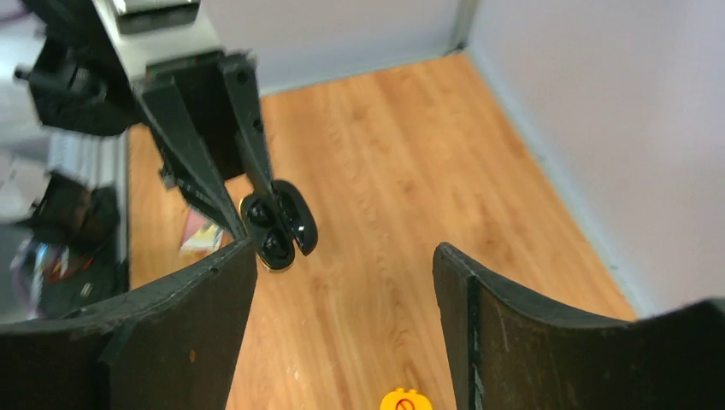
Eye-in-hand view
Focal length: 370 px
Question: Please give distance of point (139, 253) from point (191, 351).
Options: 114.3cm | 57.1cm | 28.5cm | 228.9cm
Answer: 57.1cm

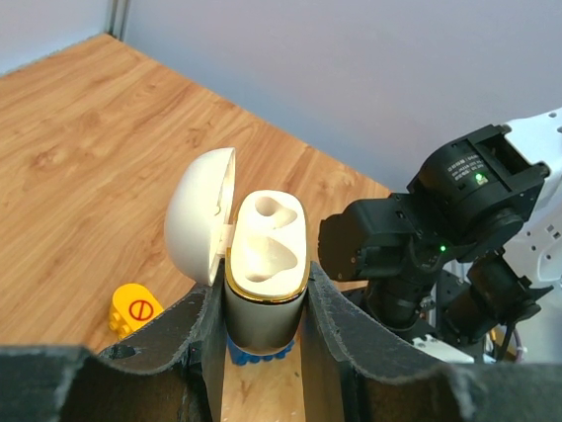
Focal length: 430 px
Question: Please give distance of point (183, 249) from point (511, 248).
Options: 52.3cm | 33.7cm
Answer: 52.3cm

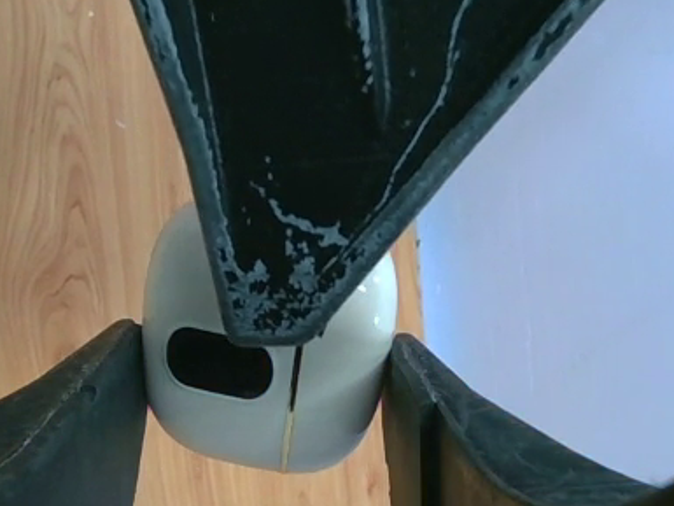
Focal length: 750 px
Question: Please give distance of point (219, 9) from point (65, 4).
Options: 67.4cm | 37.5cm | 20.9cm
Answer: 37.5cm

